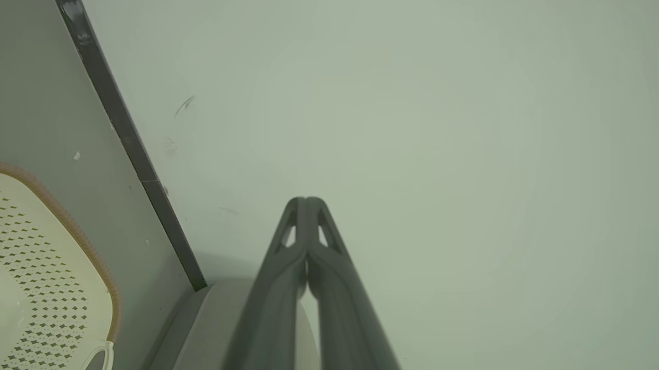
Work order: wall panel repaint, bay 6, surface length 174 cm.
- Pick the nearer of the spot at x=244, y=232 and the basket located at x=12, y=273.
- The basket located at x=12, y=273
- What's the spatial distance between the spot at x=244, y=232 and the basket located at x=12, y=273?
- ~42.1 cm
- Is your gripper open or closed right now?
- It looks closed, with the fingertips together.
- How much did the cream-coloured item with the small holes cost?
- Can't tell from the photo.
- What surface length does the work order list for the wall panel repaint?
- 174 cm
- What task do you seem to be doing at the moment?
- Unclear; nothing is being handled.
